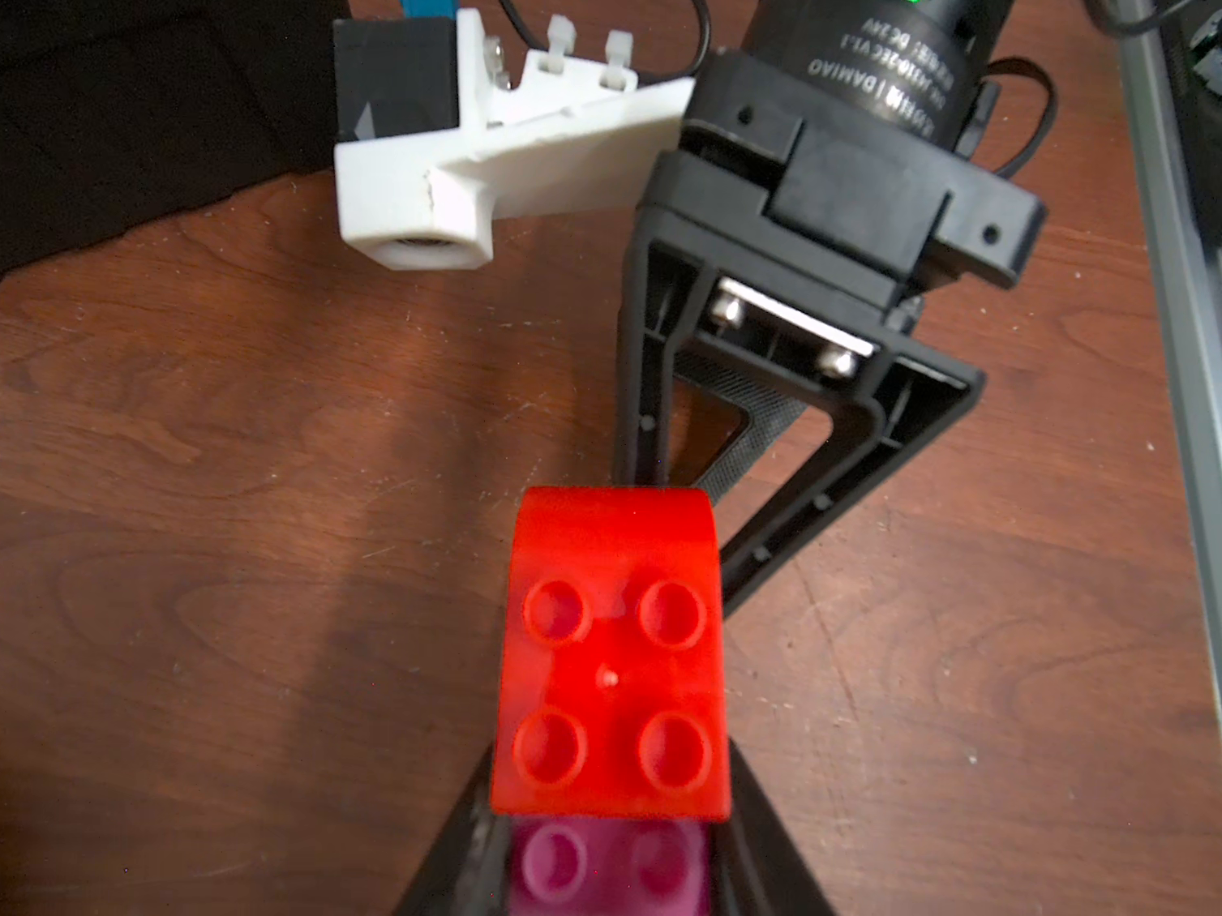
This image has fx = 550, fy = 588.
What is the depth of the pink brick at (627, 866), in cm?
6.9
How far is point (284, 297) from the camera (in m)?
0.209
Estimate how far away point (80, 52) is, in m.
0.150
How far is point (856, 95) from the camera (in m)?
0.108
